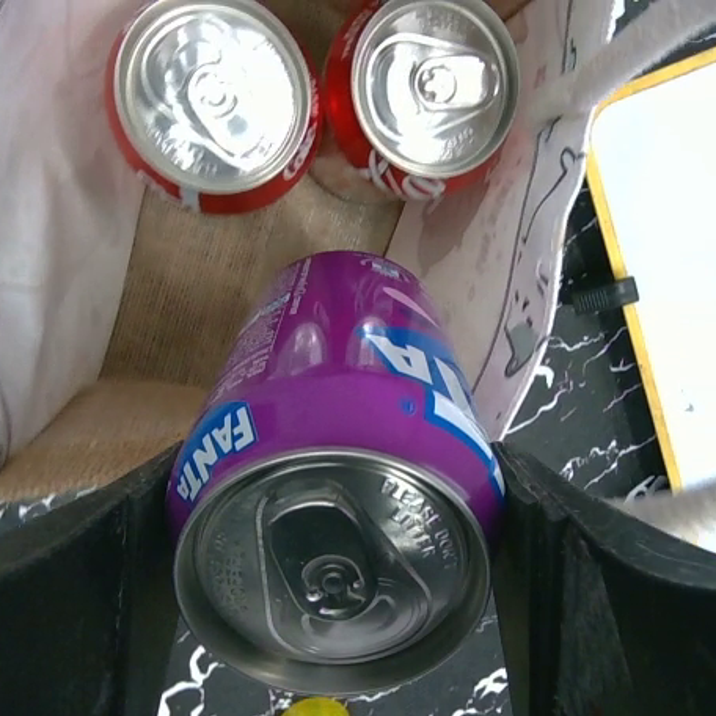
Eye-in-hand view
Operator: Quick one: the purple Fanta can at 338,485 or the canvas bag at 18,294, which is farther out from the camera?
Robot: The canvas bag.
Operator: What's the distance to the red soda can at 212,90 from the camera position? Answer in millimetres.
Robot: 174 mm.
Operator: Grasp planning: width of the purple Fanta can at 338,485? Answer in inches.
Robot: 2.2 in.
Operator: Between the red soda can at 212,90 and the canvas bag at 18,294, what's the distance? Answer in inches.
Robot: 3.3 in.
